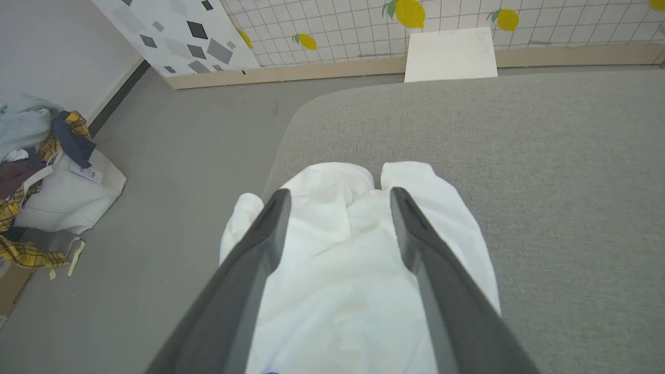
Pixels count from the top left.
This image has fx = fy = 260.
For this image, determine the depth of the surface at column 369, row 317. Use cm. A rough figure will do. 17
What's the depth to the surface at column 169, row 18 (cm)? A rough figure will do. 84
which of the surface at column 85, row 208 and the surface at column 304, row 236 does the camera see from farther away surface at column 85, row 208
The surface at column 598, row 58 and the surface at column 189, row 105: which is further from the camera? surface at column 189, row 105
The surface at column 304, row 236 is how far from the surface at column 59, row 262 (cm)? A rough figure will do. 113
